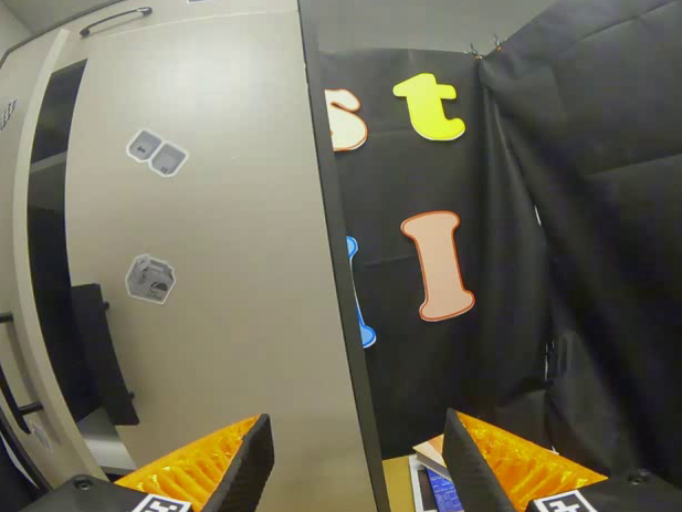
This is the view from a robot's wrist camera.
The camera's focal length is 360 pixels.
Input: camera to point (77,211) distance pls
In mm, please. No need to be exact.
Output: Approximately 251 millimetres.
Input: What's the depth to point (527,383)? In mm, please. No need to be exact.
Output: Approximately 868 millimetres.
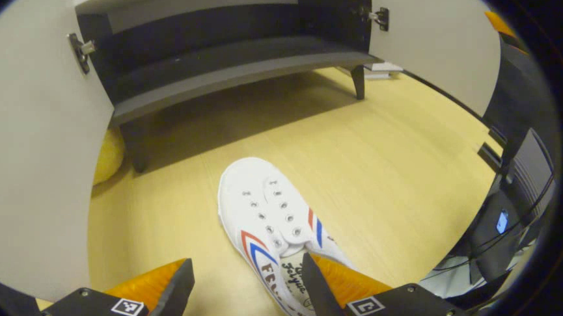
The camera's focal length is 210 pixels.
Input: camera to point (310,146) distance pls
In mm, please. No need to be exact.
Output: Approximately 334 millimetres.
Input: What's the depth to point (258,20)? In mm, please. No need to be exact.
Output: Approximately 414 millimetres.
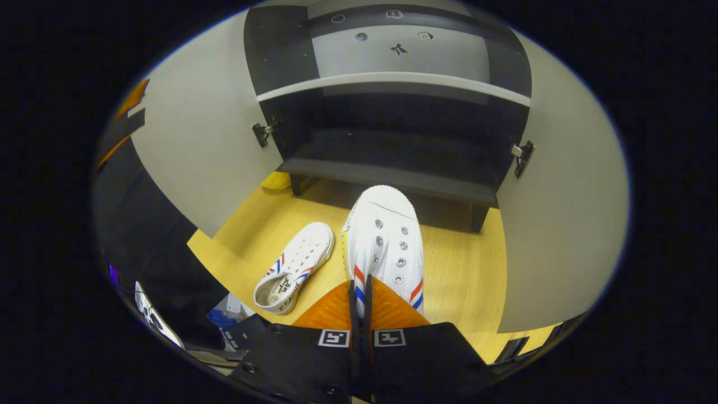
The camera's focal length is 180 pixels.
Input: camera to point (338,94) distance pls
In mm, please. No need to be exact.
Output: Approximately 443 millimetres.
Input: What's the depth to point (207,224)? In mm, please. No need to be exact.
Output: Approximately 234 millimetres.
